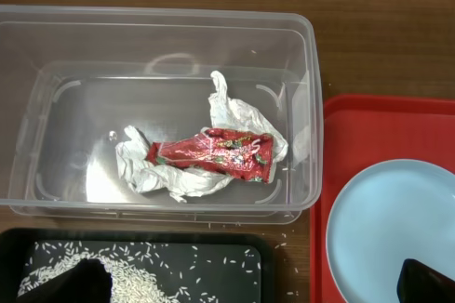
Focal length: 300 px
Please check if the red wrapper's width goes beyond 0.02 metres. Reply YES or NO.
YES.

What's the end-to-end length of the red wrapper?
It measures roughly 0.137 metres.

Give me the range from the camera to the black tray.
Roughly 0.315 metres from the viewpoint.

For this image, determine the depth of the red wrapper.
Approximately 0.320 metres.

